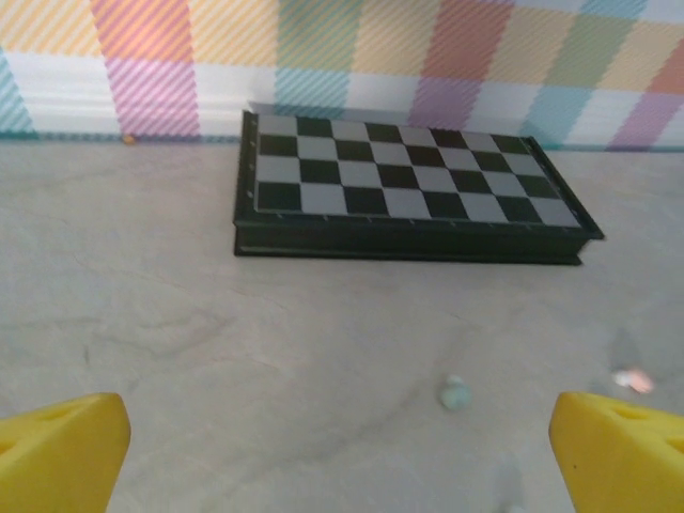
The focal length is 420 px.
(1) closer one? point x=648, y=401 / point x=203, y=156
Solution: point x=648, y=401
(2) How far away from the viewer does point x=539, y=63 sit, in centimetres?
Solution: approx. 52.7cm
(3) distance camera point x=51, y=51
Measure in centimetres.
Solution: approx. 41.2cm
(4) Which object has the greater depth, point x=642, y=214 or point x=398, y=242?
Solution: point x=642, y=214
